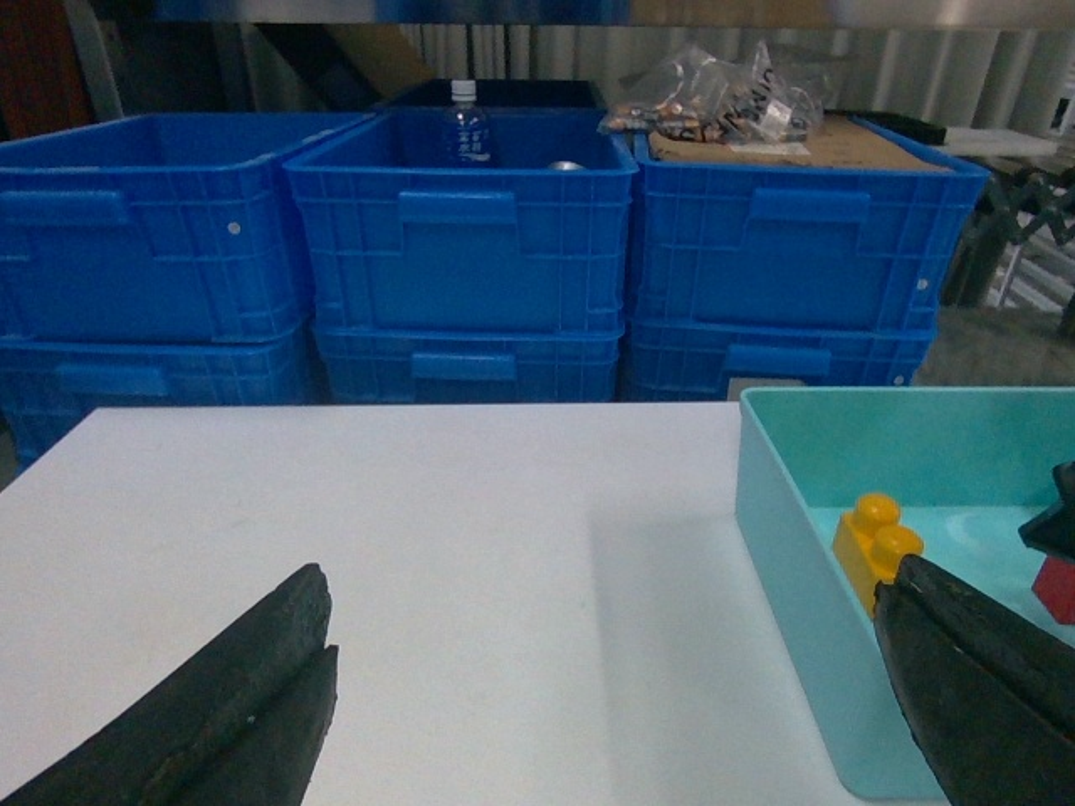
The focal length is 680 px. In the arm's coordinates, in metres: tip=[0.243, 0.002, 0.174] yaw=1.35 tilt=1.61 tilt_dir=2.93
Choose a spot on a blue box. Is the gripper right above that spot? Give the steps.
Blue box: at (790, 554)
Where the gripper would land: below the picture
Gap right in the picture ≈ 0.121 m
Gap up in the picture ≈ 0.214 m
Picture right, in the arm's axes = (cos(yaw), sin(yaw)) = (cos(1.35), sin(1.35)) = (0.219, 0.976)
Picture up, in the arm's axes = (-sin(yaw), cos(yaw)) = (-0.976, 0.219)
Move = gap right × picture right + gap up × picture up = 0.121 × (0.219, 0.976) + 0.214 × (-0.976, 0.219) = (-0.182, 0.165) m
Target = tip + move = (0.243, 0.002) + (-0.182, 0.165) = (0.061, 0.167) m
Length of the move = √((-0.182)² + 0.165²) = 0.246 m
Lined up (within 0.02 m)? 0.246 ≥ 0.02, so no
